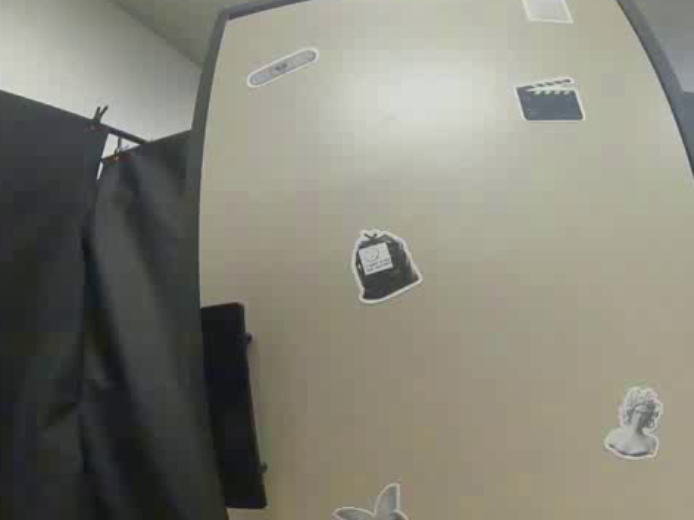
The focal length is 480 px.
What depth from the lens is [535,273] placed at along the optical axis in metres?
0.285

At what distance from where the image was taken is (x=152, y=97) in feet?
6.596

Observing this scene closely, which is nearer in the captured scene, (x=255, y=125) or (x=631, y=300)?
(x=631, y=300)

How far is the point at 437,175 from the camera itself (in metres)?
0.319

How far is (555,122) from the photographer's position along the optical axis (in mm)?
308

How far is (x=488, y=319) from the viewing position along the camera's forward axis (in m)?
0.285

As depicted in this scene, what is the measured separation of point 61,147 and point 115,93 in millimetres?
647

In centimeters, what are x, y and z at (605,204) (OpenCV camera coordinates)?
(16.3, -5.1, 28.4)

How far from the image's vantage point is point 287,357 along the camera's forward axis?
1.023 feet

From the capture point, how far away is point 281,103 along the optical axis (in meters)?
0.370

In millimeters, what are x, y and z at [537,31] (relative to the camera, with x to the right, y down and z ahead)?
(136, -227, 331)

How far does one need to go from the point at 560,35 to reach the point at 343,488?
1.395 ft

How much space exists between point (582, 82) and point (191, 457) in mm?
1094

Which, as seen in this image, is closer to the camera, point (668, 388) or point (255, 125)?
point (668, 388)

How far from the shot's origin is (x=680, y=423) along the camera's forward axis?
0.233 m

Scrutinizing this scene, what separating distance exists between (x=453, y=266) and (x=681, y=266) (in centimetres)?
15.1
